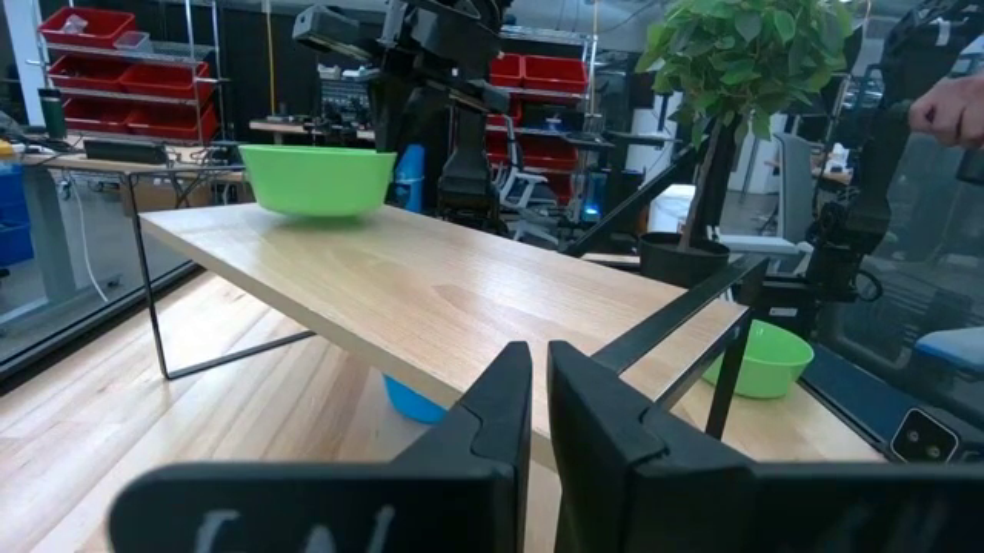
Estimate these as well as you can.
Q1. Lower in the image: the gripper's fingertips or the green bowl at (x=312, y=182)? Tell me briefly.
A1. In the image, the gripper's fingertips appear lower than the green bowl at (x=312, y=182).

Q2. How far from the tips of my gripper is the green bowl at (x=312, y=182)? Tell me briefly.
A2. About 31 cm.

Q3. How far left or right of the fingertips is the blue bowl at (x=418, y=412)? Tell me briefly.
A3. About 8 cm to the left.

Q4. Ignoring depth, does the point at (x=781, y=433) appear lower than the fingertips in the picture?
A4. Yes.

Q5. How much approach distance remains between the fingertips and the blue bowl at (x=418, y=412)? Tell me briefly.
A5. 27 cm from the fingertips.

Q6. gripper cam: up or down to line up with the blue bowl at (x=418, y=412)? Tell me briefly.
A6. Looks like down.

